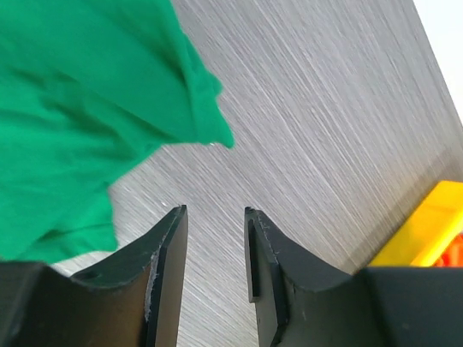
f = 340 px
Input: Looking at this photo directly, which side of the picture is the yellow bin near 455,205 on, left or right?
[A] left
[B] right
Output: B
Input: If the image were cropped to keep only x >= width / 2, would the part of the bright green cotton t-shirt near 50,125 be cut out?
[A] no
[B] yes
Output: B
